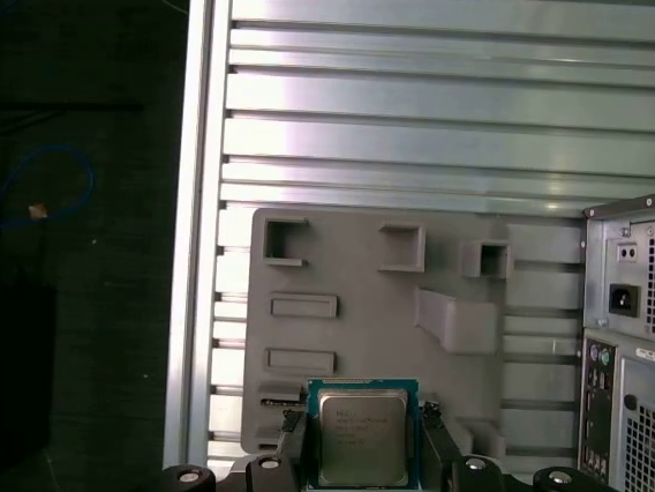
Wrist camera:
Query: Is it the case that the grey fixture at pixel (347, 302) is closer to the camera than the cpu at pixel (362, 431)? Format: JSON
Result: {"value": false}
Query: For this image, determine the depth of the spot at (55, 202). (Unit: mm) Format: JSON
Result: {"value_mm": 1274}
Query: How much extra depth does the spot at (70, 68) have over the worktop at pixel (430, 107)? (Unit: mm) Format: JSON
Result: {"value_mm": 898}
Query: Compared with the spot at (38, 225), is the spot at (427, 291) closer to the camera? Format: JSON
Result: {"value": true}
